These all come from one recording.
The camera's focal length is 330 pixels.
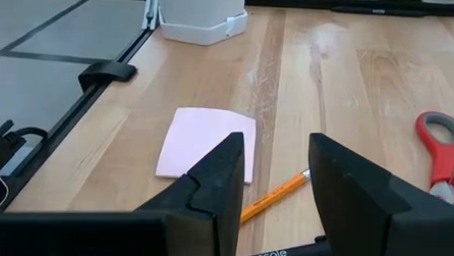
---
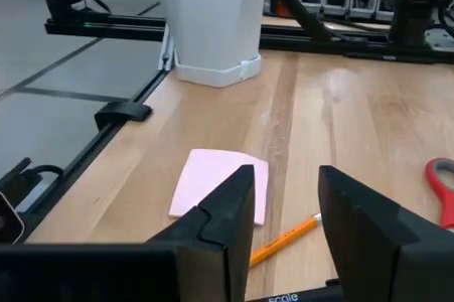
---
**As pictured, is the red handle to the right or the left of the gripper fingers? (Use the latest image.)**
Right

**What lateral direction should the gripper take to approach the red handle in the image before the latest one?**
Right

